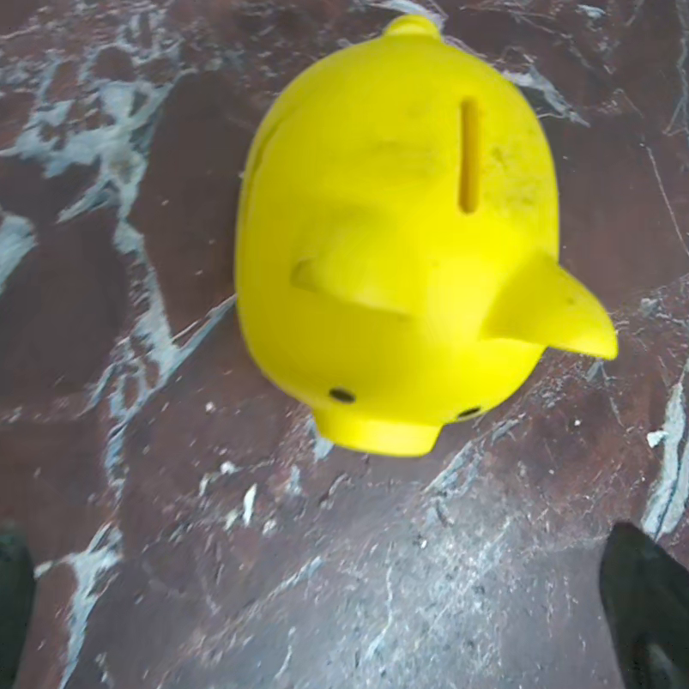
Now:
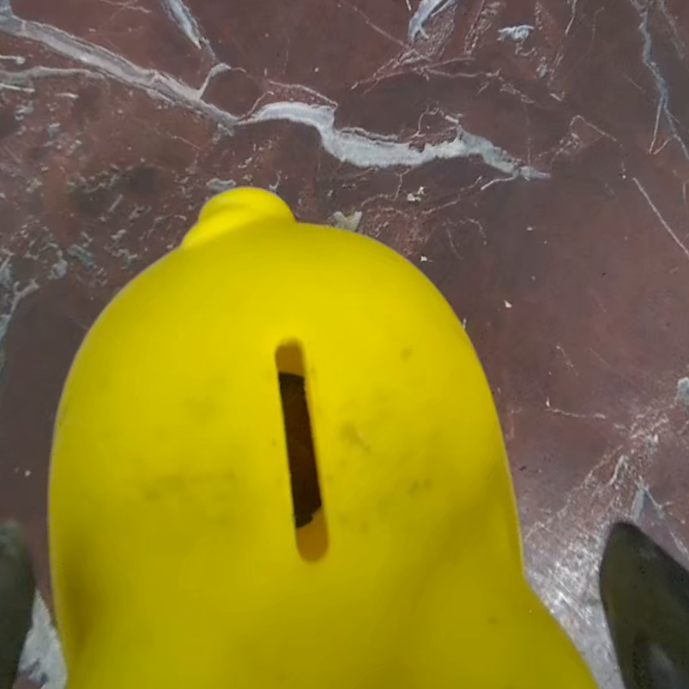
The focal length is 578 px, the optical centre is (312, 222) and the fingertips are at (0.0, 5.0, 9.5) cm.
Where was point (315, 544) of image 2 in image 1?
[469, 204]
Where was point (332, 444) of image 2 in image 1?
[487, 155]
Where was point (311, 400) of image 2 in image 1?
[478, 128]
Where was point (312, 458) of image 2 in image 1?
[474, 159]
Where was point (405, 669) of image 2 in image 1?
[505, 293]
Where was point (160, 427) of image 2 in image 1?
[384, 115]
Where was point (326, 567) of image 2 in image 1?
[473, 218]
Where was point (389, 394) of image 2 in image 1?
[520, 145]
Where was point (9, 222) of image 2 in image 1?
[183, 16]
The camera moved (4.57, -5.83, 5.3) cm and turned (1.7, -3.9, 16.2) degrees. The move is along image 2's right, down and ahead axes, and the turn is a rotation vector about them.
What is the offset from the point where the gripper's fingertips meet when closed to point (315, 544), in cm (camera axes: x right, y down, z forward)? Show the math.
Same point in image 1: (469, 204)
Lens distortion: small
With the camera's turn undone = (469, 204) rotated by (-1.7, 3.9, -16.2) degrees = (502, 171)
Parallax in y = 171 - 544 = -373 px
Pixels from centre = 171 - 222 = -51 px
Depth = (focal length · move down - pixels from centre · move ahead) / parallax = (578 · (-5.83) - (-51) · 5.3) / (-373) = (-3369.74 - (-270.3)) / (-373) = -3099.44 / (-373) = 8.3 cm
Right of the camera ≈ 0.0 cm
Down from the camera ≈ 4.3 cm
Offset = (right, down, depth) - fingertips = (0.0, 4.3, 8.3) - (0.0, 5.0, 9.5) = (0.0, -0.7, -1.2) cm
Would closing now pinch that exact spot? maybe
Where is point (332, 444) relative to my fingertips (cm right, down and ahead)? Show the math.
Same point in image 1: (487, 155)
Lens distortion: small
With the camera's turn undone = (487, 155) rotated by (-1.7, 3.9, -16.2) degrees = (506, 118)
Parallax in y = 118 - 444 = -326 px
Pixels from centre = 118 - 222 = -104 px
Depth = (focal length · move down - pixels from centre · move ahead) / parallax = (578 · (-5.83) - (-104) · 5.3) / (-326) = (-3369.74 - (-551.2)) / (-326) = -2818.54 / (-326) = 8.6 cm
Right of the camera ≈ 0.3 cm
Down from the camera ≈ 3.1 cm
Offset = (right, down, depth) - fingertips = (0.3, 3.1, 8.6) - (0.0, 5.0, 9.5) = (0.3, -1.9, -0.9) cm
Would closing now pinch that exact spot? no
